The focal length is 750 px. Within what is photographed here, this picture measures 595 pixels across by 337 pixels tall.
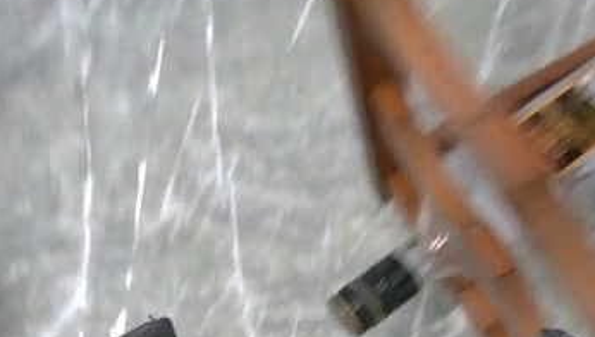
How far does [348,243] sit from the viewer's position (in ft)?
1.69

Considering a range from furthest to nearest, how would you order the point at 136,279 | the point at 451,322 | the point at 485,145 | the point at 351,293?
the point at 136,279, the point at 451,322, the point at 351,293, the point at 485,145

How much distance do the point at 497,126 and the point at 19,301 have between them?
408mm

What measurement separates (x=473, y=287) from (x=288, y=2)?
0.908ft

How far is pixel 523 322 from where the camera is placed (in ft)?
1.11

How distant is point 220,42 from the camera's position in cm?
60.2

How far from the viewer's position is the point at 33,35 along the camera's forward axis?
63.7 centimetres

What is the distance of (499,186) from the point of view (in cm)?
24.9

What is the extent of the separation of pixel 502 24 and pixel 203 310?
0.999 ft

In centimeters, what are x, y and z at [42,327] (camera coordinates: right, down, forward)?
(-17.6, 11.1, 53.0)

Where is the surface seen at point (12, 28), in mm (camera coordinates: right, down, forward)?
(-227, -111, 643)

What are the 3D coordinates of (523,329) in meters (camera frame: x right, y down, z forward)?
(0.108, 0.076, 0.341)

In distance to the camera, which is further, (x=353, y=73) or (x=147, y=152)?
(x=147, y=152)

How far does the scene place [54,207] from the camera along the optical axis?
56.8 centimetres

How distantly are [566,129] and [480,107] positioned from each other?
7.91 inches

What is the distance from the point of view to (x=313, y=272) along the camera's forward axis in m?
0.51

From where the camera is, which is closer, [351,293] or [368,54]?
[368,54]

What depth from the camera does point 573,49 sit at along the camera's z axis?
21.42 inches

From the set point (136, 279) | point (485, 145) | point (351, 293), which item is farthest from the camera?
point (136, 279)

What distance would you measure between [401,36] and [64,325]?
35.3 centimetres

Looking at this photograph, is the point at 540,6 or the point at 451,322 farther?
the point at 540,6

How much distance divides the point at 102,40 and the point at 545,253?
46.3 cm

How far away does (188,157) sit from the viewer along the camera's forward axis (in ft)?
1.85
